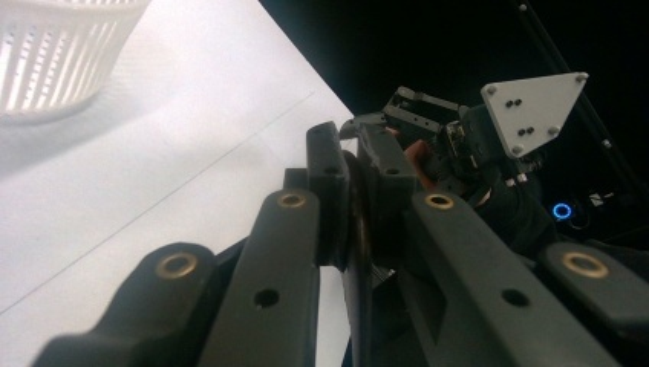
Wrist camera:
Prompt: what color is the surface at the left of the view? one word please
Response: white

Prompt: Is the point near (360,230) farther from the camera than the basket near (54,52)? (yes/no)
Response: no

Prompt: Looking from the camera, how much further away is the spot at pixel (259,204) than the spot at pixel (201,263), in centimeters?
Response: 25.1 cm

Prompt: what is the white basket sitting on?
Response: the basket is sitting on a white surface.

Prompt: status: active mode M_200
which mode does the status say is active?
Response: the active mode is M_200.

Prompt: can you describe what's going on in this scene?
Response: a dark gripper with brass-colored rings at its joints reaches into view, with something thin and dark between its fingers. a white slatted basket is at the upper left, and another robotic gripper with a pale plate on it is on the right. the background on the right is mostly black, with a glowing blue ring near the edge.

